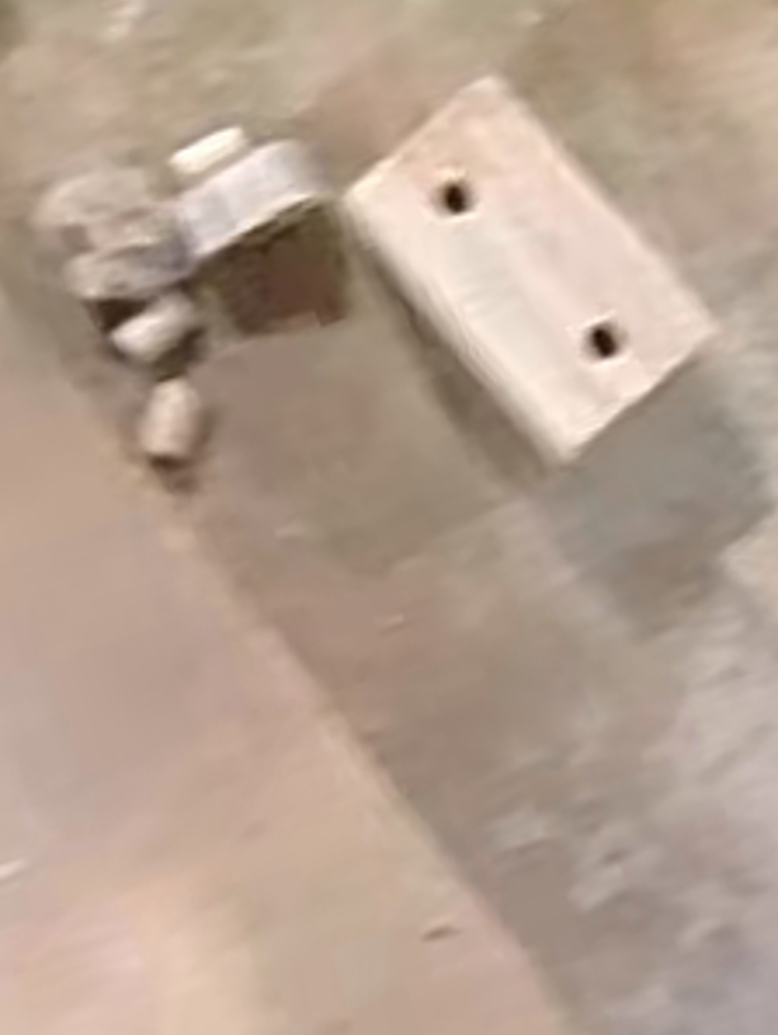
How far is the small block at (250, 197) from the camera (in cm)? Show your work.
Endpoints: (176, 219), (312, 158)
True span ≈ 4.1 cm
Span in pixels = √((312 − 176)² + (219 − 158)²) = 149 px
Focal length ≈ 2220 px
Depth = focal length × true span ÷ span in pixels = 2220 × 4.1 ÷ 149 = 61.1 cm
